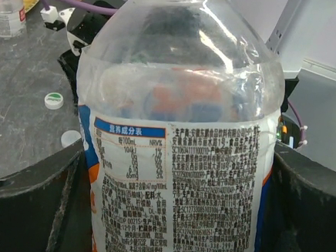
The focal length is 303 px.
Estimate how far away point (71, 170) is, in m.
0.09
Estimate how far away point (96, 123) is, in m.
0.08
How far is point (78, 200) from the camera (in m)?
0.09
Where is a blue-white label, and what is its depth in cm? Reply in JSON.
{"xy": [185, 134], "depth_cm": 8.0}
